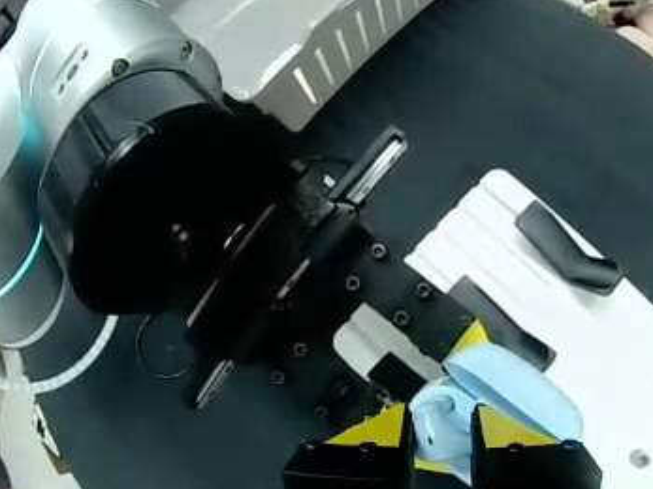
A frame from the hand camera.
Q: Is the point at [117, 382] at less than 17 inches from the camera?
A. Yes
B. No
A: A
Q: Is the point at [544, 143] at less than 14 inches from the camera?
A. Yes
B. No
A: A
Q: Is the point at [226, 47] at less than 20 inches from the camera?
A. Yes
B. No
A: A
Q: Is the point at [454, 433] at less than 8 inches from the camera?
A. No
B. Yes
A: B
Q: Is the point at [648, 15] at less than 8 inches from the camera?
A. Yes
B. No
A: B
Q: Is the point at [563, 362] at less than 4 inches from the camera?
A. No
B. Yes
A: A
